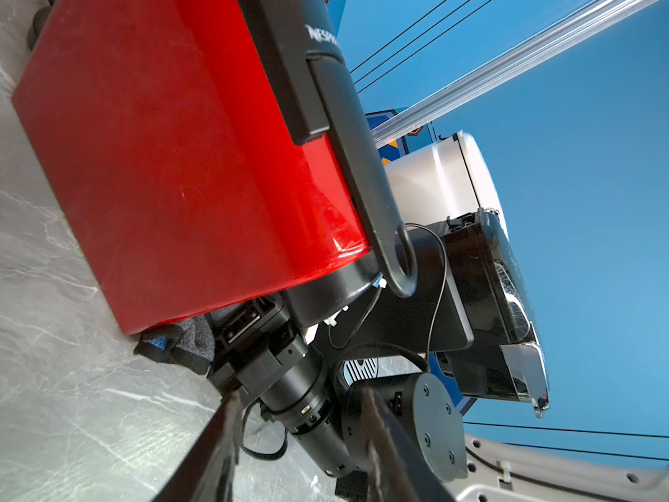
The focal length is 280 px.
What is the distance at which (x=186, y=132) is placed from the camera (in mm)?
123

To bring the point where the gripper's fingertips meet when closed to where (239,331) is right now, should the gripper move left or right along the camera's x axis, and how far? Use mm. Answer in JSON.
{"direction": "left", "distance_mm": 58}

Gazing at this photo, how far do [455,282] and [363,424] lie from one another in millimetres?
215

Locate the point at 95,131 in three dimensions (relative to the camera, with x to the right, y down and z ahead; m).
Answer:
(-0.138, -0.065, 0.146)

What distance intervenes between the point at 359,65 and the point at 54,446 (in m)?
0.70

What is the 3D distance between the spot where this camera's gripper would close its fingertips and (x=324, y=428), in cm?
14.1

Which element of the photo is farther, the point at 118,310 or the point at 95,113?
the point at 118,310

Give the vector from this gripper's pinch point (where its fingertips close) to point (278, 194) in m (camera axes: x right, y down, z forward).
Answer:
(-0.013, -0.071, 0.019)

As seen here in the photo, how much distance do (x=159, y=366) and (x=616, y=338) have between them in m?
0.83

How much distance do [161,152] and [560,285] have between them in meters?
0.81

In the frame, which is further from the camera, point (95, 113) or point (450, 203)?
point (450, 203)

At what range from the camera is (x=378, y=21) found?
0.51 metres

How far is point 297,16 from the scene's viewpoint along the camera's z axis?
11.1cm

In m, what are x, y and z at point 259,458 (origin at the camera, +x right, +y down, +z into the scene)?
(-0.074, 0.187, 0.267)

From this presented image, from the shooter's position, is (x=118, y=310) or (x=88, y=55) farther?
(x=118, y=310)

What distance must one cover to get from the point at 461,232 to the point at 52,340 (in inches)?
13.26

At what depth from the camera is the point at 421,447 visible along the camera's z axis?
0.18m

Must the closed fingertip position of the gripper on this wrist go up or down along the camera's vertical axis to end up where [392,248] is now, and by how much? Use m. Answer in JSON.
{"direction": "up", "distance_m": 0.050}

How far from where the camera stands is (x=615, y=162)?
637 millimetres

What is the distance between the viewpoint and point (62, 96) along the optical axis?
0.490 feet

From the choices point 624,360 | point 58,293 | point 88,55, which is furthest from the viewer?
point 624,360

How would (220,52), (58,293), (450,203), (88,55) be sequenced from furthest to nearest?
(450,203), (58,293), (88,55), (220,52)

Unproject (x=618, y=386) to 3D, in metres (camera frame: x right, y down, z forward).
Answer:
(0.566, 0.256, 0.638)

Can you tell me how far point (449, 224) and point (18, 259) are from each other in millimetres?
356

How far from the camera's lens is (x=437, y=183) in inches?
16.46

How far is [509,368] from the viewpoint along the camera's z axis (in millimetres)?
293

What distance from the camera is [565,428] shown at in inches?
26.70
